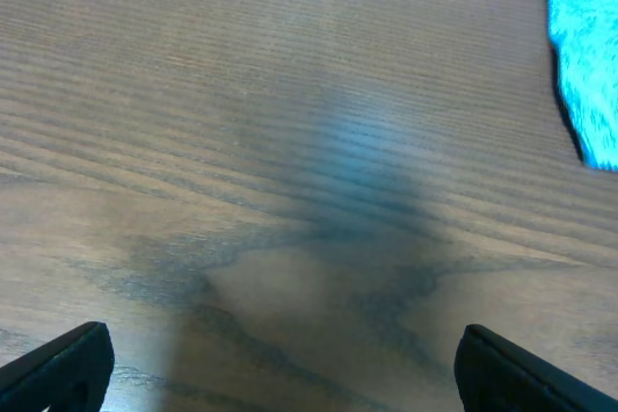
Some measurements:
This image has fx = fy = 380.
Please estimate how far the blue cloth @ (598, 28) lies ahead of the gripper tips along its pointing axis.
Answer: Around 19.0 cm to go.
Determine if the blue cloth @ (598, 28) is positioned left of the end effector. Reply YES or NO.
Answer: NO
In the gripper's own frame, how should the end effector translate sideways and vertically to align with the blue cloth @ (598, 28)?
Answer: You'd move 20.0 cm right and 7.1 cm up.
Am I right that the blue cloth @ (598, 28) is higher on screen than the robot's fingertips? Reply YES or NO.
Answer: YES.
